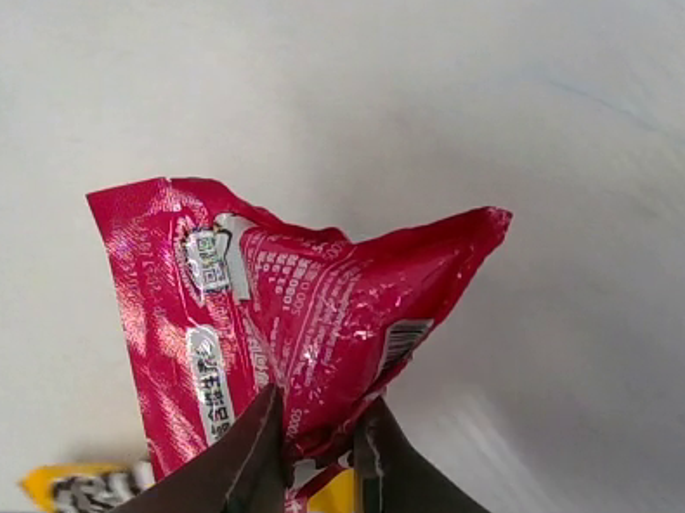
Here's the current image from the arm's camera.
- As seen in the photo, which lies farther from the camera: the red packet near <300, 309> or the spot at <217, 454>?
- the red packet near <300, 309>
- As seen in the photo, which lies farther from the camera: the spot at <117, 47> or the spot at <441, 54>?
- the spot at <117, 47>
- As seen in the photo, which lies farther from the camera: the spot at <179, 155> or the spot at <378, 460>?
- the spot at <179, 155>
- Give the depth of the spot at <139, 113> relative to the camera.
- 25.4 centimetres
